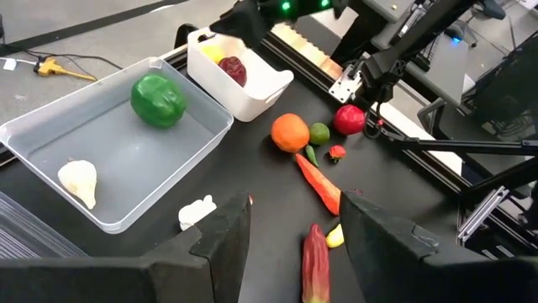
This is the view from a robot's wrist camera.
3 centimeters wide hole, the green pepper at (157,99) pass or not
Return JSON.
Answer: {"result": false}
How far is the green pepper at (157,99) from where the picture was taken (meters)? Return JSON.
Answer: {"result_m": 0.428}
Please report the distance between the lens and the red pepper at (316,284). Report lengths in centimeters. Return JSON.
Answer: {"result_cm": 40.0}
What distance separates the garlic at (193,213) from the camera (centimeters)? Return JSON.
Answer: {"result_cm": 38.0}
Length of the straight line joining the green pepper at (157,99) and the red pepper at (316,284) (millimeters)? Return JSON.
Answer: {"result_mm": 373}
